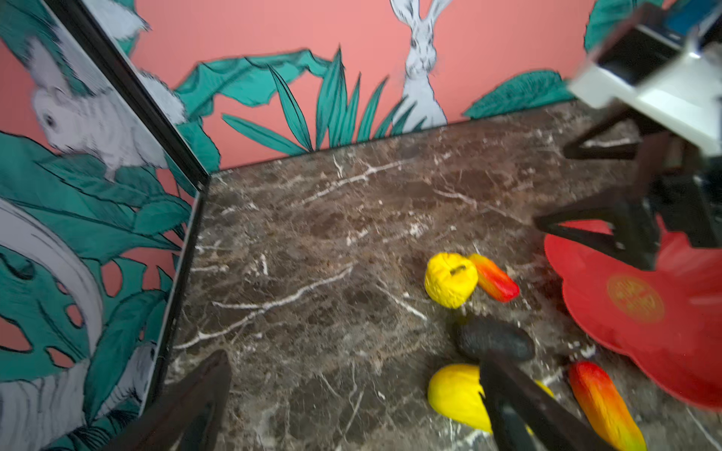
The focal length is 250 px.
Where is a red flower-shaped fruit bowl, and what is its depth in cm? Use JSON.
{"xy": [650, 314], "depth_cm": 32.0}
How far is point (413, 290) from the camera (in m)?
0.383
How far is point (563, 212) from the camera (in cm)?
20.1
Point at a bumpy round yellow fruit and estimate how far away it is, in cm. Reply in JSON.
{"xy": [452, 277], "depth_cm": 32.6}
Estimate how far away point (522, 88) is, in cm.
57.4
